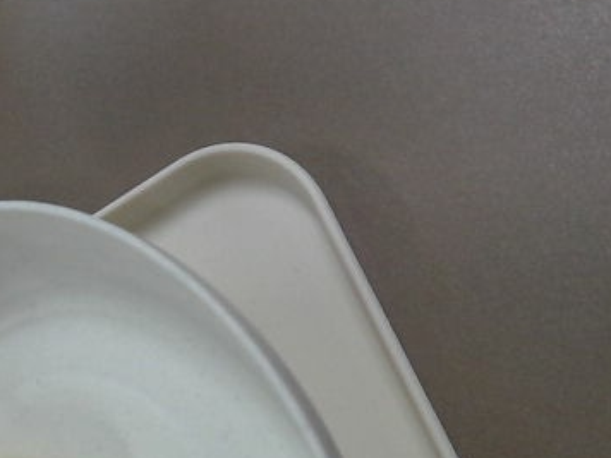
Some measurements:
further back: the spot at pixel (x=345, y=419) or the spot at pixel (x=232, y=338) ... spot at pixel (x=345, y=419)
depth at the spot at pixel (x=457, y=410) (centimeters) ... 21.0
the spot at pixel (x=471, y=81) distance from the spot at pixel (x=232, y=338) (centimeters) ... 10.7
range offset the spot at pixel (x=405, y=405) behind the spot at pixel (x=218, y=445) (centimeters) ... 2.9
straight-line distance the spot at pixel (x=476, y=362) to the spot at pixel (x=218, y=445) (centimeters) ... 7.3
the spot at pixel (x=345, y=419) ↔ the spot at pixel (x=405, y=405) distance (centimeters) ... 1.8
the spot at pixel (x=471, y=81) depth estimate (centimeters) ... 22.8
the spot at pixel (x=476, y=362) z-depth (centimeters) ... 21.1
